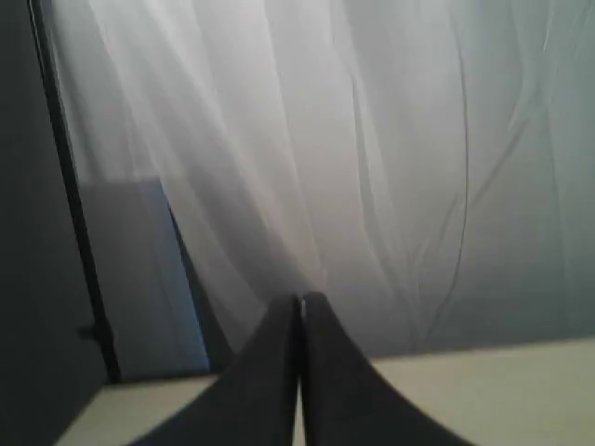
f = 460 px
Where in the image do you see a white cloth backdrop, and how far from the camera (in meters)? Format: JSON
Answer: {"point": [372, 138], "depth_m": 0.769}
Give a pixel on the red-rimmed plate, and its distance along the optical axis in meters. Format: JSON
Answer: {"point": null, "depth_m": null}
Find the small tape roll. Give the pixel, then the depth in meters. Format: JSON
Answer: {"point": null, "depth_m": null}
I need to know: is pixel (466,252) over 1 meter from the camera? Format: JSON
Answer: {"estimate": false}
